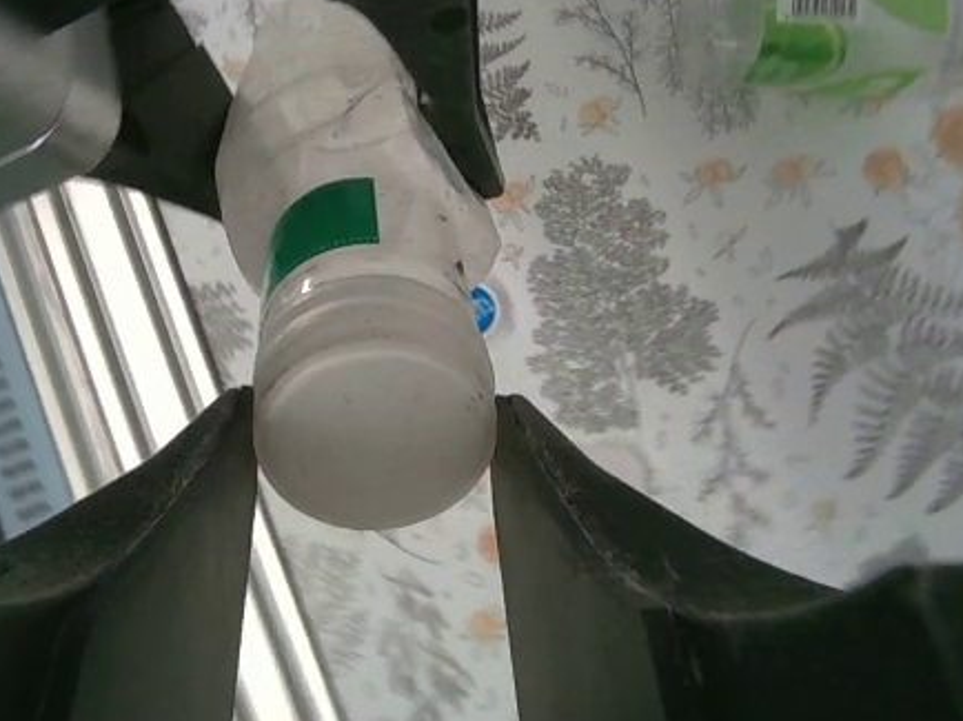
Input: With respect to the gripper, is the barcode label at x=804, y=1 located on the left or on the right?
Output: Right, judging by the image.
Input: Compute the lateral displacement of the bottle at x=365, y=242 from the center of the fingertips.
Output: I'd say 0.2cm left.
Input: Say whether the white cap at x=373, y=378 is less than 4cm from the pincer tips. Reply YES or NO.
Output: YES
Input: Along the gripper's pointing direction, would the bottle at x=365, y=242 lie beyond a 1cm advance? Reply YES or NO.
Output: YES
